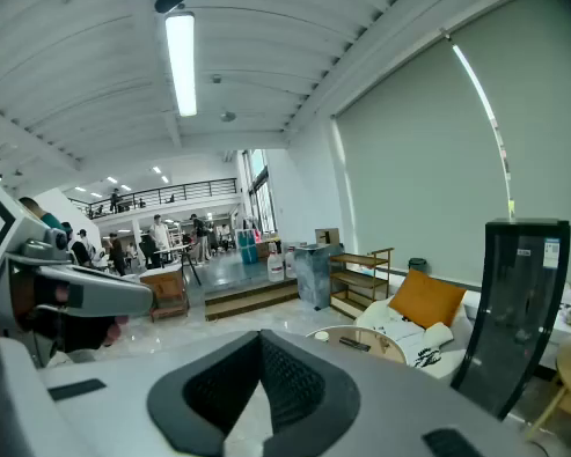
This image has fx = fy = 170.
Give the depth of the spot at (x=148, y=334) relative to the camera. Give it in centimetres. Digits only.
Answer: 167.5
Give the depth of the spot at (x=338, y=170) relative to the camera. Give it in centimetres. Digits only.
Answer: 234.8
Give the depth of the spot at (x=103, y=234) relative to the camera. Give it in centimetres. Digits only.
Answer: 388.8
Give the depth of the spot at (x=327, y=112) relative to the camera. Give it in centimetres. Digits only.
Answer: 231.7
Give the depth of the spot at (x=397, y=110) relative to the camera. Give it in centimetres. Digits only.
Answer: 147.5
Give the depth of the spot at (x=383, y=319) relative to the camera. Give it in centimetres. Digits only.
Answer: 128.1
